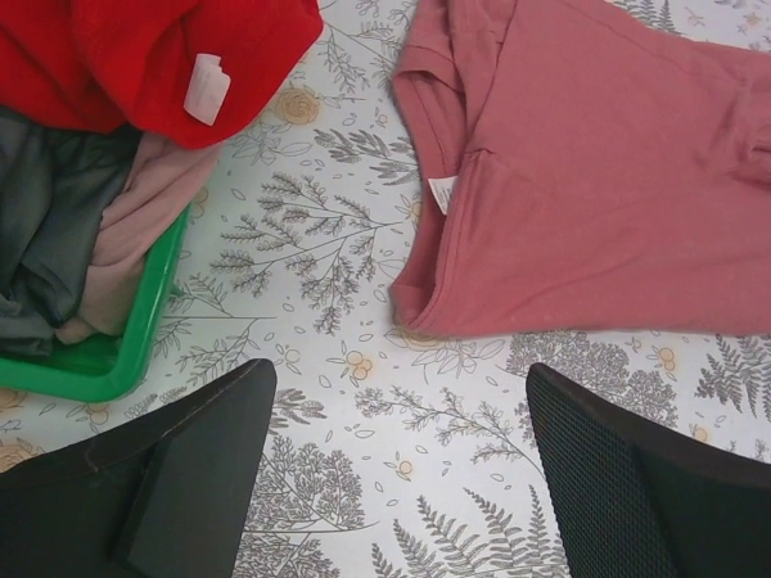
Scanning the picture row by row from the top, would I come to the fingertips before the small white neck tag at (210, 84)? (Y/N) N
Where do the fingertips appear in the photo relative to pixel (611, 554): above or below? above
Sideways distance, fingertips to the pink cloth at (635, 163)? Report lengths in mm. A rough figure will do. right 171 millimeters
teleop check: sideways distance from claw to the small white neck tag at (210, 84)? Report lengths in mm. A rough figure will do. left 85 millimeters
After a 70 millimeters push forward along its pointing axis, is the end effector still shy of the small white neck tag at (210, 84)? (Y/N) Y
